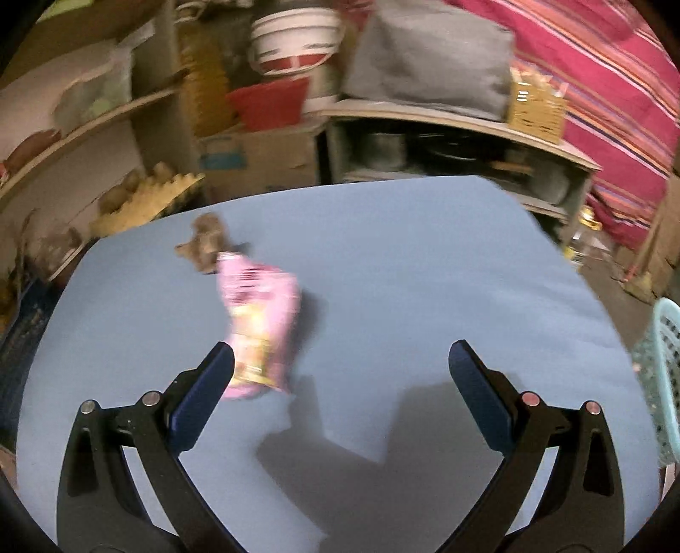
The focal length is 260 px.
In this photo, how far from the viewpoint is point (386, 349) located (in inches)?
7.18

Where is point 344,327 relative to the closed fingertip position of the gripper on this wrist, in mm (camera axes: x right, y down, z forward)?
(3, 8, 68)

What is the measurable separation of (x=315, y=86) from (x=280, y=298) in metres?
0.795

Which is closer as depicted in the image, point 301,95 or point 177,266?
point 177,266

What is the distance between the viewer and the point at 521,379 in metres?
0.149

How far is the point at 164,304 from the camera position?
224mm

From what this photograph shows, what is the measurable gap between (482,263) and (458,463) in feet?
0.617

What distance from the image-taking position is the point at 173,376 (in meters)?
0.169

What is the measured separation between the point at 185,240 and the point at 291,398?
247 millimetres

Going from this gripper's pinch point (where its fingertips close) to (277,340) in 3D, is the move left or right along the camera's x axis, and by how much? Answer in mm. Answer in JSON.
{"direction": "left", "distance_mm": 39}

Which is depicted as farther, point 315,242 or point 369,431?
point 315,242

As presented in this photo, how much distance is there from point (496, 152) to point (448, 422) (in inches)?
32.49

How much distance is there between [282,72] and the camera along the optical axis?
2.059 feet

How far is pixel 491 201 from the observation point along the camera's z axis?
1.050ft

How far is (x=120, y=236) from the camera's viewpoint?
328mm

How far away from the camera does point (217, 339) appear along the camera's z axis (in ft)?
0.636

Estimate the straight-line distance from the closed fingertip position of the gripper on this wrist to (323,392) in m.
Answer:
0.056

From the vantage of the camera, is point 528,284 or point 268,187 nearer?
point 528,284

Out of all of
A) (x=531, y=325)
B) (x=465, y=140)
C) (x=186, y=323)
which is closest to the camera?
(x=531, y=325)

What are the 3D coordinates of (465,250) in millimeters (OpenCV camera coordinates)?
(131, -22, 251)

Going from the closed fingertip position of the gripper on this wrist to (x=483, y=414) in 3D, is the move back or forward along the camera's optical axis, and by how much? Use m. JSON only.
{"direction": "back", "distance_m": 0.059}

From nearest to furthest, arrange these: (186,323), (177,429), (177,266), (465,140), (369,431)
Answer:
(177,429) < (369,431) < (186,323) < (177,266) < (465,140)

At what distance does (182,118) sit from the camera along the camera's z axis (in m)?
0.508

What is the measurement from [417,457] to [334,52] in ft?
3.170

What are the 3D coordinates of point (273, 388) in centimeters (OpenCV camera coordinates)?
(-4.1, 7.3, 15.0)

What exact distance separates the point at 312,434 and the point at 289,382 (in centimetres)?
4.1

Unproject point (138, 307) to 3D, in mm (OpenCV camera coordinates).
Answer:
(-218, 39, 222)
